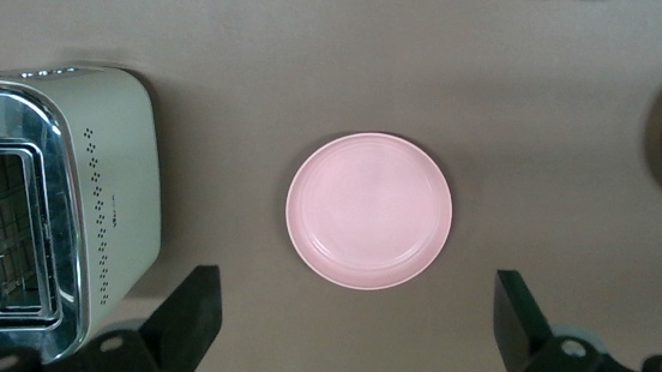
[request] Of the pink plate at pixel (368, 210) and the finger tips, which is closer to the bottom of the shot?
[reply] The finger tips.
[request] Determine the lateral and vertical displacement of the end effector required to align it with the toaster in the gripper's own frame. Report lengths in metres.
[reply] Left: 0.250 metres; up: 0.021 metres.
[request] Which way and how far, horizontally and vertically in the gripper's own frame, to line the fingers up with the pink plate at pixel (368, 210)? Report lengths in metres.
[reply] Left: 0.014 metres; down: 0.088 metres.
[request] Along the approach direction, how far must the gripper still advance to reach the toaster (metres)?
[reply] 0.226 metres.
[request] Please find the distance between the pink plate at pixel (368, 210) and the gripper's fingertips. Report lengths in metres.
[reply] 0.420 metres.
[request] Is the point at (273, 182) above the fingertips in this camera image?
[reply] Yes.
